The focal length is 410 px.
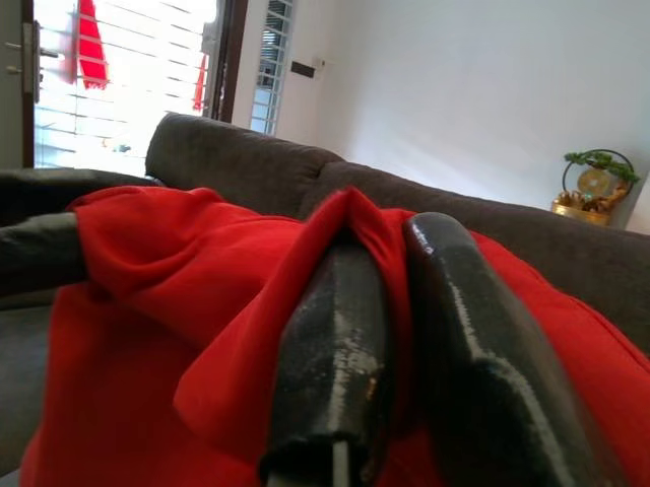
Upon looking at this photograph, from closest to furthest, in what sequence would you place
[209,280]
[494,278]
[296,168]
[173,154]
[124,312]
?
[494,278] < [209,280] < [124,312] < [296,168] < [173,154]

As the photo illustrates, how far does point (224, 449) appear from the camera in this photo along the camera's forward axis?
0.225 feet

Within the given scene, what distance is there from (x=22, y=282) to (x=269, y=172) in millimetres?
711

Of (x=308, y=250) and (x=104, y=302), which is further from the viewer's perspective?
(x=104, y=302)

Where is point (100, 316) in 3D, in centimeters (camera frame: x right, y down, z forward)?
(-8.2, 2.9, 14.9)

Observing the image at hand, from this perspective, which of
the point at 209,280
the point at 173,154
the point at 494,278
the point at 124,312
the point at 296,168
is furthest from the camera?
the point at 173,154

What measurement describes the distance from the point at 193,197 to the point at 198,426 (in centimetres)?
11.7

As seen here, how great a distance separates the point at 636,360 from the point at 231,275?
0.095 m

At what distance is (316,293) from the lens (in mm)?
62

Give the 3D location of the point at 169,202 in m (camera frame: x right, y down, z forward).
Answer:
(-0.061, -0.014, 0.160)

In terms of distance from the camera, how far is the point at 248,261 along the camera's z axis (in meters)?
0.120

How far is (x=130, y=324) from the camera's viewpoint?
14.6cm

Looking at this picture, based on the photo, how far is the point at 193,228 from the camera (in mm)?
158

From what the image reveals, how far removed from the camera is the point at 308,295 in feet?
0.208

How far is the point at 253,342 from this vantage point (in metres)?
0.068

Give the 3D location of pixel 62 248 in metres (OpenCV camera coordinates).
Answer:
(-0.089, 0.004, 0.138)

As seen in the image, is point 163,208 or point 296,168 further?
point 296,168

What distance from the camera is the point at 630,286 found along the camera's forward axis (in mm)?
419

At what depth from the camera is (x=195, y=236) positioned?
0.497ft

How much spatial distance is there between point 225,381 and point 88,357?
0.353ft

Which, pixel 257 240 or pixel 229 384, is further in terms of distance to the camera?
pixel 257 240

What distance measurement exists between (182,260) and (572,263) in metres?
0.448
